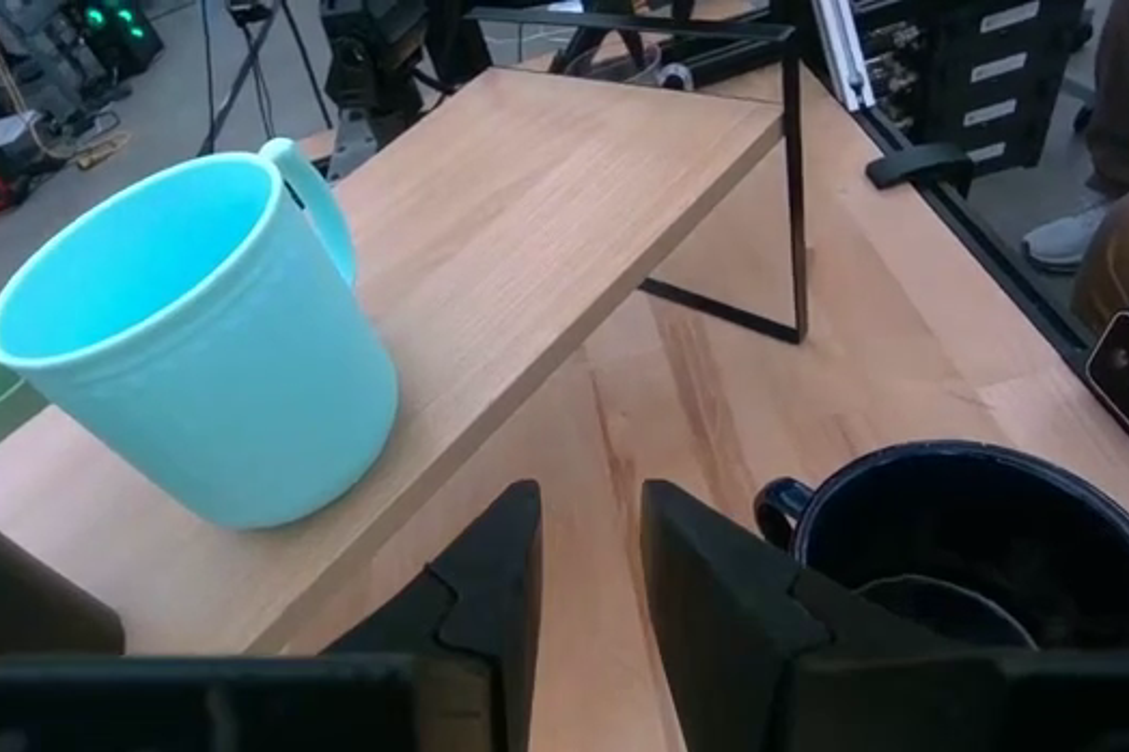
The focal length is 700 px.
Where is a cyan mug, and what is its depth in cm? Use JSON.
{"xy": [182, 324], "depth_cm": 15.9}
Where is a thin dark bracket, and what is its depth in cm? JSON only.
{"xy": [746, 33], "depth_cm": 28.0}
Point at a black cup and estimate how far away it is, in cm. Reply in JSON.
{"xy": [957, 518], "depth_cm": 25.8}
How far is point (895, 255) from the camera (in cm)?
42.5
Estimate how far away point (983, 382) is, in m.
0.351
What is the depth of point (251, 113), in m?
3.502
